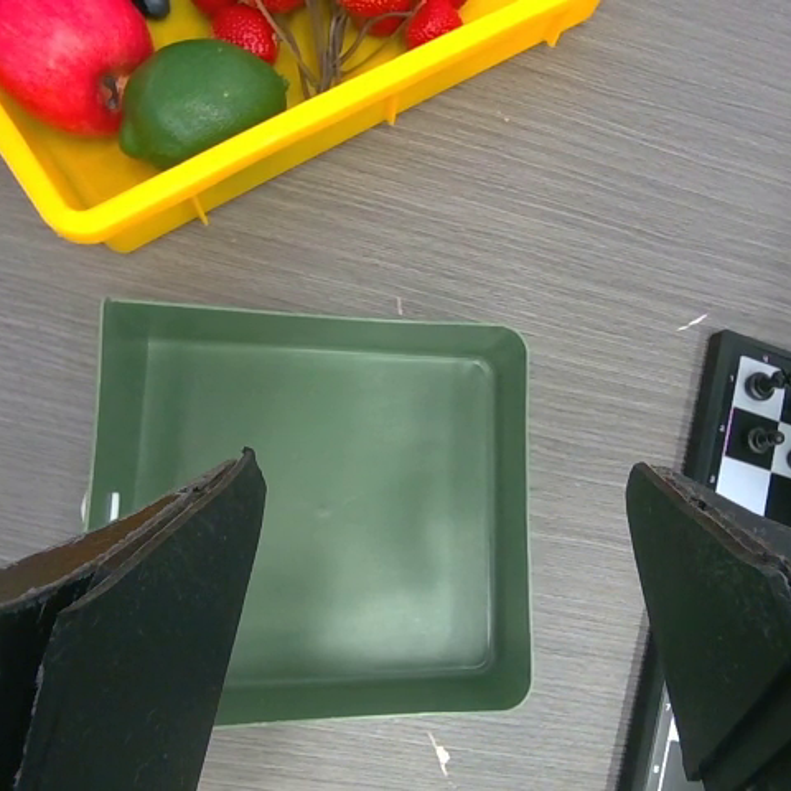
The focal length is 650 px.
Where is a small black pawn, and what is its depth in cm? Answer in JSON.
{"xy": [763, 440], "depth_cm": 38.2}
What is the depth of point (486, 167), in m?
0.40
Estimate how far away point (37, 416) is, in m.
0.33
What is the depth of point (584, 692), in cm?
35.4
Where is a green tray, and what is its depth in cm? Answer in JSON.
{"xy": [386, 427], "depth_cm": 35.8}
